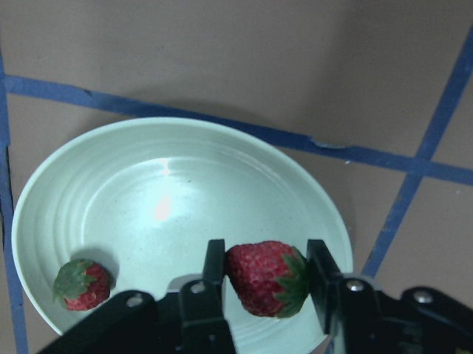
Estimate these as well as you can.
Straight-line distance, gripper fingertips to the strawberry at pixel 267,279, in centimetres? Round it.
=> Around 3 cm
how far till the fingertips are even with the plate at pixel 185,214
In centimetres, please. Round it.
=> Around 5 cm
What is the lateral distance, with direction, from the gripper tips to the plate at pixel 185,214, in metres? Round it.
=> 0.05 m to the left
